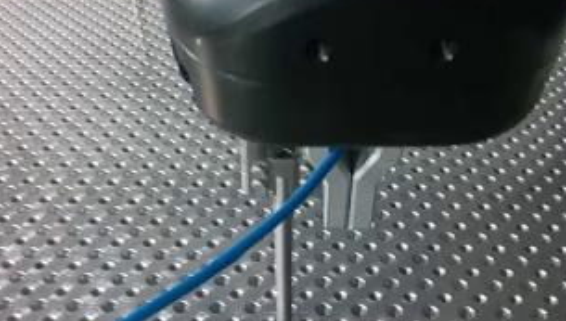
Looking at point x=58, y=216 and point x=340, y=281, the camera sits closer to point x=340, y=281.
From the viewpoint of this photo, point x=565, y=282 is 32 cm away.
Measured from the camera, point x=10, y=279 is 34 cm away.
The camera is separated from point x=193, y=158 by 43 cm.
